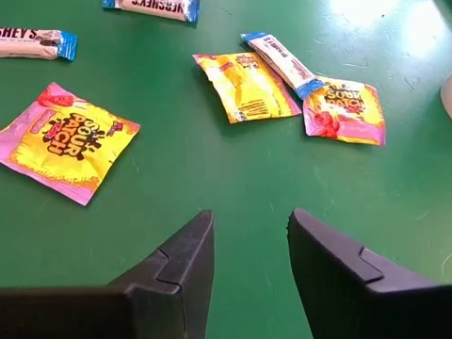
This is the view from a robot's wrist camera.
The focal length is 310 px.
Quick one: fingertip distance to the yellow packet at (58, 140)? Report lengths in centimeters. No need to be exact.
17

